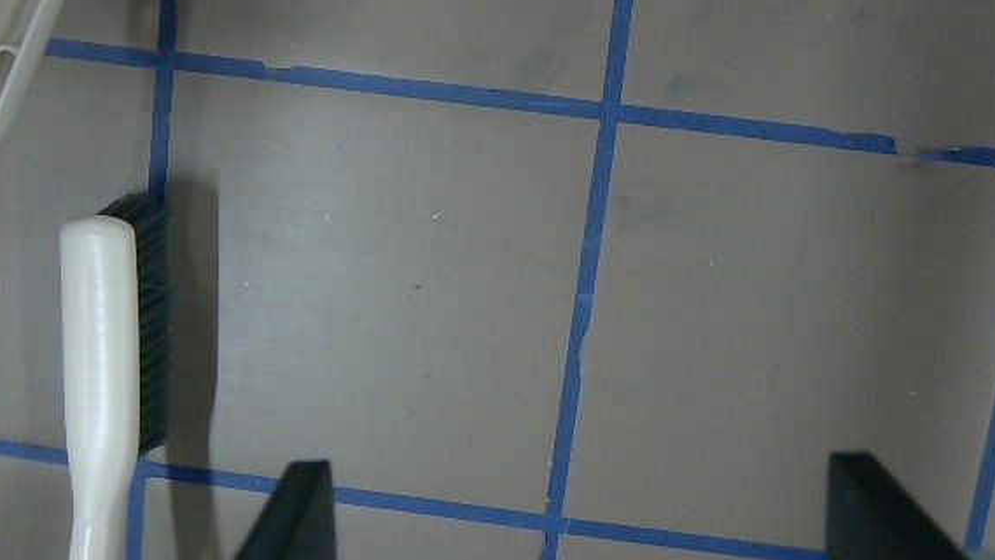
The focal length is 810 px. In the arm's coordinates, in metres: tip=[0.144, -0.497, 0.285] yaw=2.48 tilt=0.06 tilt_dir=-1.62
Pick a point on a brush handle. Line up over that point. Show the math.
Brush handle: at (97, 244)
Where the gripper would land: (561, 257)
Error right in the picture ≈ -0.231 m
Error up in the picture ≈ 0.019 m
Picture right, in the arm's axes = (cos(yaw), sin(yaw)) = (cos(2.48), sin(2.48)) = (-0.789, 0.614)
Picture up, in the arm's axes = (-sin(yaw), cos(yaw)) = (-0.614, -0.789)
Move = error right * picture right + error up * picture up = -0.231 * (-0.789, 0.614) + 0.019 * (-0.614, -0.789) = (0.171, -0.157) m
New position = tip + move = (0.144, -0.497) + (0.171, -0.157) = (0.315, -0.654) m
Distance to move = sqrt(0.171^2 + (-0.157)^2) = 0.232 m
Lined up to begin with (within 0.02 m)? 0.232 >= 0.02, so no
